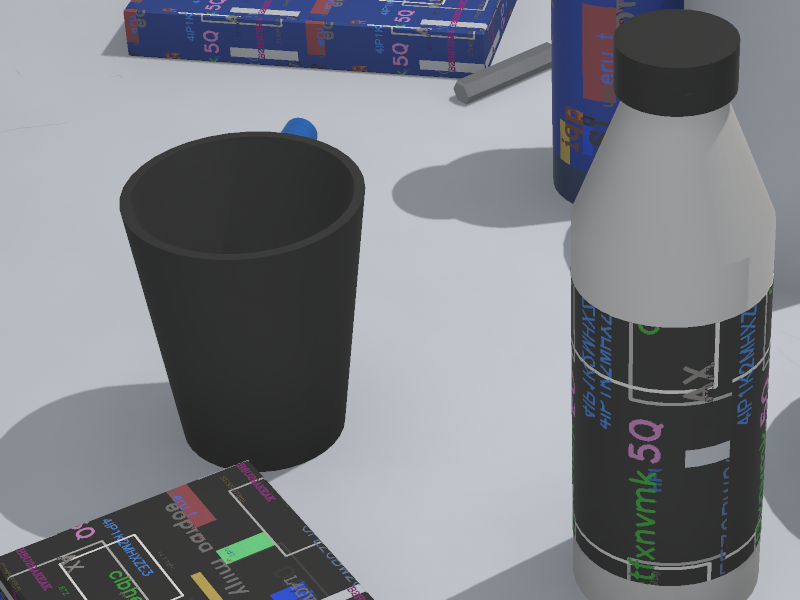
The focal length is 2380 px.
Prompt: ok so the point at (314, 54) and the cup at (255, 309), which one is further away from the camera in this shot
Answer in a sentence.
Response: The point at (314, 54) is more distant.

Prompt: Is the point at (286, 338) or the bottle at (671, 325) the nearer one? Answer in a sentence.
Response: The bottle at (671, 325) is closer.

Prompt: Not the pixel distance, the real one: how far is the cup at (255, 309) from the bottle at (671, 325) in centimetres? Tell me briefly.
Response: Just about 13.2 cm.

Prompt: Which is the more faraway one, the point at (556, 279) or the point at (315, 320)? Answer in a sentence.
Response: The point at (556, 279) is further away.

